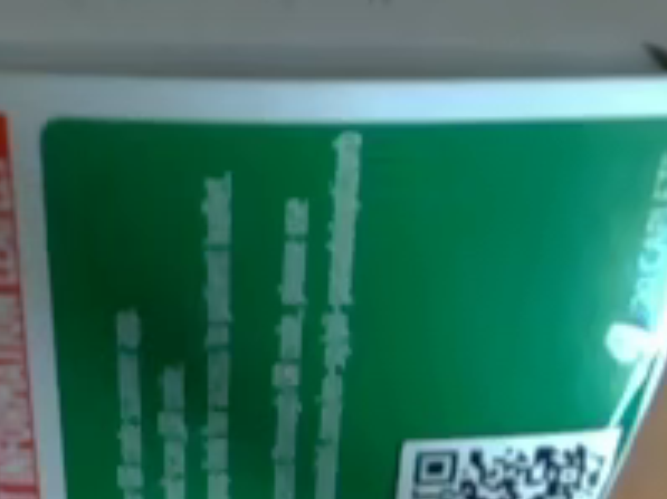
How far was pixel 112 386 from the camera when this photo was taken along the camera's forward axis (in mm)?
59

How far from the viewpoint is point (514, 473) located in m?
0.07

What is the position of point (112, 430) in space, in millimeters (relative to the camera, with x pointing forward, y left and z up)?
(61, 13, -10)

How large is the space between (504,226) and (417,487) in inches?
0.71

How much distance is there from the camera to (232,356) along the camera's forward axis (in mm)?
59

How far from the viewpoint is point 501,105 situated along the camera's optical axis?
5.2cm

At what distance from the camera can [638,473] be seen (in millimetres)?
139

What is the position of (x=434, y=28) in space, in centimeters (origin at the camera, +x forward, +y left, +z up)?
(5.5, -0.5, 1.1)

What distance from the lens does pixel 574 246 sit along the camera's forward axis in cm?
5.7

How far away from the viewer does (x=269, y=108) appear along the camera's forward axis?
0.168 feet

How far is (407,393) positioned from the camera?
0.06m

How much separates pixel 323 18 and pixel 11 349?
0.95 inches

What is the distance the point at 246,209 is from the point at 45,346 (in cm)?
1.4

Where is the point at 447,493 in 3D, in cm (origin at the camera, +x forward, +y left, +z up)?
(6.5, -0.7, -1.4)

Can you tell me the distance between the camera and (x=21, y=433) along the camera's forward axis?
61 mm
